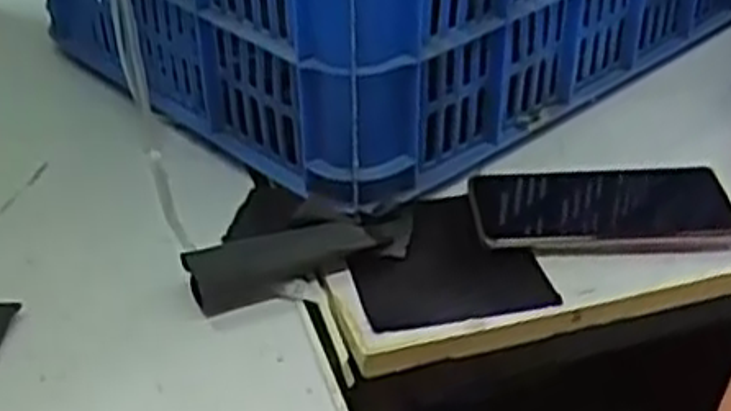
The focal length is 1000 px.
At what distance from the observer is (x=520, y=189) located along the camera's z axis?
72.6 cm

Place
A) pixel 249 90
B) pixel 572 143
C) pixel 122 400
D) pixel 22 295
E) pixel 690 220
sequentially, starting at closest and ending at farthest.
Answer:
pixel 122 400
pixel 22 295
pixel 249 90
pixel 572 143
pixel 690 220

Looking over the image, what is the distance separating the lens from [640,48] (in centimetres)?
74.8

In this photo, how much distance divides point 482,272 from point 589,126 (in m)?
0.209

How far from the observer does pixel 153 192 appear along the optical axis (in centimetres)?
64.4

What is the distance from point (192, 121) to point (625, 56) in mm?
319

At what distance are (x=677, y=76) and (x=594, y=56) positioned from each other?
115 millimetres

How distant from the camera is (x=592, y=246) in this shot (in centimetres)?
58.6

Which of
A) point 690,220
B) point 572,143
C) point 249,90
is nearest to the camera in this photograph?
point 249,90

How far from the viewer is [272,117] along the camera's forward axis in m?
0.608

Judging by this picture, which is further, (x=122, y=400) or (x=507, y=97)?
(x=507, y=97)

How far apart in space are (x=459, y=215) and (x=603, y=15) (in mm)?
195

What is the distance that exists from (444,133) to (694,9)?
27.6cm

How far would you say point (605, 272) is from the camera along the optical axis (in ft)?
1.887

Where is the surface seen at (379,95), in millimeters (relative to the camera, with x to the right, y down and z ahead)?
(8, -62, 565)

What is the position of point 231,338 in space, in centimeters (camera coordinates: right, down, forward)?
(-7.3, 7.3, 54.6)

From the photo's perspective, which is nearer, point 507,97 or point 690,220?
point 507,97

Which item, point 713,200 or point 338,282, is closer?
point 338,282

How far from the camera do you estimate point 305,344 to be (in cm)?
53.5

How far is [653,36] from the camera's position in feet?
2.481

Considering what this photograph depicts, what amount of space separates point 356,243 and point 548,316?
0.378 ft

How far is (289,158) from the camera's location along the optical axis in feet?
2.061

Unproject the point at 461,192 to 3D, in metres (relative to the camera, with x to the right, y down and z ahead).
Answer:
(0.062, -0.009, 0.651)
